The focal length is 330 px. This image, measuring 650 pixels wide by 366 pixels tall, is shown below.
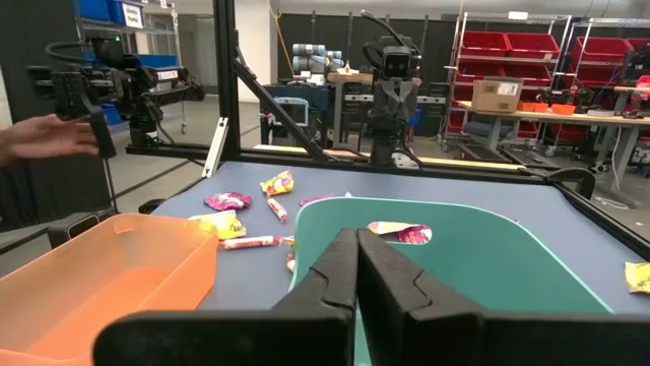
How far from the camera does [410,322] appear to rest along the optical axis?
5.7 centimetres

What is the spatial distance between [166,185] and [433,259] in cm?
300.8

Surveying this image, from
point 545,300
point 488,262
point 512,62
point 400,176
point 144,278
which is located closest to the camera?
point 545,300

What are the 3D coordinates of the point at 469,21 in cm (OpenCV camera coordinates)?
(173.2, -199.7, 401.4)

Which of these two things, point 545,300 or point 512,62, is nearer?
point 545,300

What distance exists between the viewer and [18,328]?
0.879 ft

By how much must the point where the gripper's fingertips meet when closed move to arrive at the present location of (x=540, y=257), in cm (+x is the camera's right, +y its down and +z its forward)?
(14.1, 3.4, 12.4)

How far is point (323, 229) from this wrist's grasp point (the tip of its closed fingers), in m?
0.189

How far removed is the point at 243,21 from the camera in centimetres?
473.0

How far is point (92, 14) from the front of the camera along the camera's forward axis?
325.4cm

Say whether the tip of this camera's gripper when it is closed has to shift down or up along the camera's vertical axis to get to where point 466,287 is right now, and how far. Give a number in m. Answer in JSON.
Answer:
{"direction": "down", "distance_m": 0.074}

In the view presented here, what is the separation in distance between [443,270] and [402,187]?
14.65 inches

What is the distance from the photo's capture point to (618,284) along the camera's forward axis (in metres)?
0.397

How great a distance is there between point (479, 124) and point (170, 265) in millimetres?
3608

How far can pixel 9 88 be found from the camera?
6.053ft

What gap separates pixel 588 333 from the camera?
1.40 inches

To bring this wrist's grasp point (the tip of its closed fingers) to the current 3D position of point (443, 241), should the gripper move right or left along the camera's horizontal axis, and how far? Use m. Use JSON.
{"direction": "right", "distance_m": 0.094}

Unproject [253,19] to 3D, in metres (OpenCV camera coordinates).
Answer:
(-1.082, -2.355, 4.684)

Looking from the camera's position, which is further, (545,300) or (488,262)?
(488,262)

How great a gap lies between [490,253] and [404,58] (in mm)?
388

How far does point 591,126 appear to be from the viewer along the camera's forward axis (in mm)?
3919

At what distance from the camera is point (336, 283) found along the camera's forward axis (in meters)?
0.068

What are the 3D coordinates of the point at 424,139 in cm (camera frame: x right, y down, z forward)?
(120.5, -56.4, 416.5)

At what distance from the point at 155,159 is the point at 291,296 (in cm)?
389.5

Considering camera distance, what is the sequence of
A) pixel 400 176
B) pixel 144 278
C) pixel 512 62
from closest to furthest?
1. pixel 144 278
2. pixel 400 176
3. pixel 512 62

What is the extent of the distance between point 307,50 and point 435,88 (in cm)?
229.5
